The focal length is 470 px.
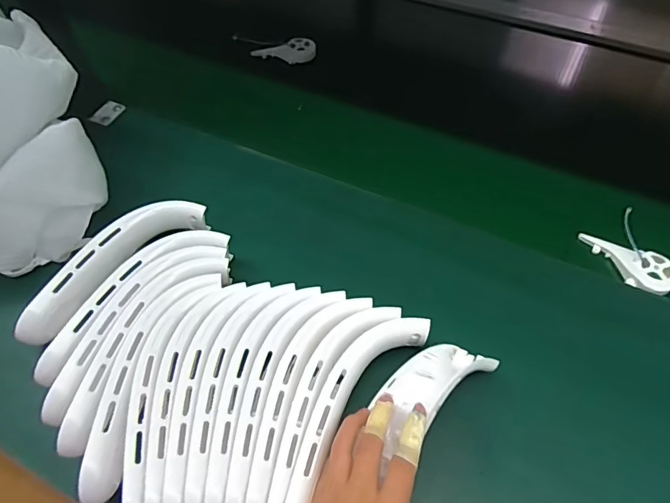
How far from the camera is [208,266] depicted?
1.454 ft

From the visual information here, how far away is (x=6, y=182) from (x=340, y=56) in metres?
1.080

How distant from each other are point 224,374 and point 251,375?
22 mm

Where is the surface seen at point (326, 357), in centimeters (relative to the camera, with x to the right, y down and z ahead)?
(-0.7, 8.6, 38.7)

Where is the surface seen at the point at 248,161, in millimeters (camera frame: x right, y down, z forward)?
(-108, -112, 589)

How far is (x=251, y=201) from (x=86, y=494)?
1.081ft

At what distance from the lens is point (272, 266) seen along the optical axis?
0.514 m

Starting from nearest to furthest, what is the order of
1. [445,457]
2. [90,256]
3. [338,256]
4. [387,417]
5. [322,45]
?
[387,417] → [445,457] → [90,256] → [338,256] → [322,45]

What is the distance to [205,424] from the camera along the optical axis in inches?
14.14

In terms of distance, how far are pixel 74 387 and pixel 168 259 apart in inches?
5.20

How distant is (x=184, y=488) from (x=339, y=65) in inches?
48.43

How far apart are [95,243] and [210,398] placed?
201mm

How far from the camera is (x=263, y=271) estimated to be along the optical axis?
50.6 cm

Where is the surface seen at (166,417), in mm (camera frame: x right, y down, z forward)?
(-129, 127, 364)

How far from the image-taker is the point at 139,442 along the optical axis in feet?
1.164

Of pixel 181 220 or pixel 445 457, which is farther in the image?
pixel 181 220

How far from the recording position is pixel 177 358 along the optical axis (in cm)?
39.1

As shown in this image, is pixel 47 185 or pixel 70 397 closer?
pixel 70 397

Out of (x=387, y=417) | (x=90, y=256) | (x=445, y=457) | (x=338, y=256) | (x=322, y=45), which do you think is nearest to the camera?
(x=387, y=417)

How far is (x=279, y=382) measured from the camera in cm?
37.9

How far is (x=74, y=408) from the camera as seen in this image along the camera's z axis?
1.215 feet

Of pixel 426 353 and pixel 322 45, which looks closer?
pixel 426 353

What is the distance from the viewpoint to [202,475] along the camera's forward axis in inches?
13.23
